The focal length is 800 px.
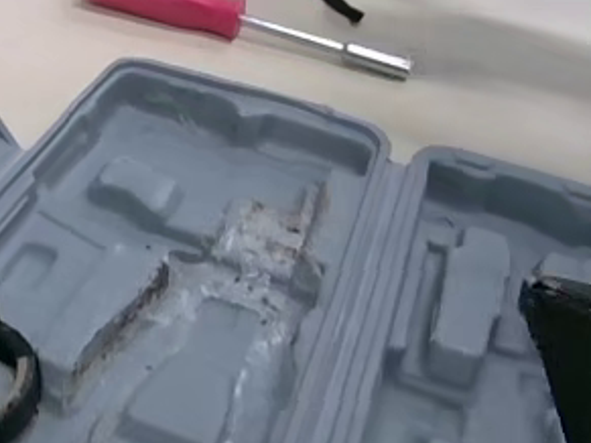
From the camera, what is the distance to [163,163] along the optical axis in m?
0.303

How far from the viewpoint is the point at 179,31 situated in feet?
1.336

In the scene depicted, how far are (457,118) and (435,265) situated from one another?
12.8 cm

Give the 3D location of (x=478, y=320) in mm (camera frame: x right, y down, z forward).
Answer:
(55, 30, 253)

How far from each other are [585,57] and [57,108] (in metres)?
0.285

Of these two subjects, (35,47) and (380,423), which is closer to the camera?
(380,423)

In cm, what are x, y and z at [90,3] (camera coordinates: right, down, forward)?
(-10.9, -11.5, 41.4)

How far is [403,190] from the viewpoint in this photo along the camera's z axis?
29.6 cm

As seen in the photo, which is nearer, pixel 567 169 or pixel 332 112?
pixel 332 112

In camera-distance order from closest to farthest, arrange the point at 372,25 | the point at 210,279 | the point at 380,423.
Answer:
the point at 380,423 → the point at 210,279 → the point at 372,25

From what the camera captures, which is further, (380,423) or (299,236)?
(299,236)

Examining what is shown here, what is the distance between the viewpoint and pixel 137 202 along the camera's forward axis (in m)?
0.270

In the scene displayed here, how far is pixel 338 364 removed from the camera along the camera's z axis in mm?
234

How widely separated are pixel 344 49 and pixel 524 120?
92mm

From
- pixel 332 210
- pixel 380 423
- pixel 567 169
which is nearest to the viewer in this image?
pixel 380 423

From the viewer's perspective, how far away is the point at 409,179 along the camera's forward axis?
300 millimetres

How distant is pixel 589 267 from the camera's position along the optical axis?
0.298 m

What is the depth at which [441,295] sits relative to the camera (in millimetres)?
260

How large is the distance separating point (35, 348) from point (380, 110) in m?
0.212

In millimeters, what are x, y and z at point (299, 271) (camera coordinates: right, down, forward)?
(1, 17, 270)

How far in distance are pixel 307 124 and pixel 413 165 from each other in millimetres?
45

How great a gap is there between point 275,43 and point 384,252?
180 millimetres

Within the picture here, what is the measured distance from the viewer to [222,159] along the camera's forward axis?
312 mm
